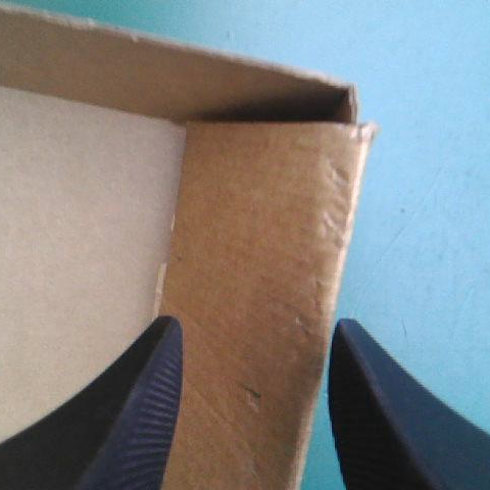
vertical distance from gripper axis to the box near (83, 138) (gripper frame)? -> up by 2.7 cm
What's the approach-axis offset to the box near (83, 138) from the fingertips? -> approx. 12.6 cm
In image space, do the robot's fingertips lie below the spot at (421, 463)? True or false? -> false
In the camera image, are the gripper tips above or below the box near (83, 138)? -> below
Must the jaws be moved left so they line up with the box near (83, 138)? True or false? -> true
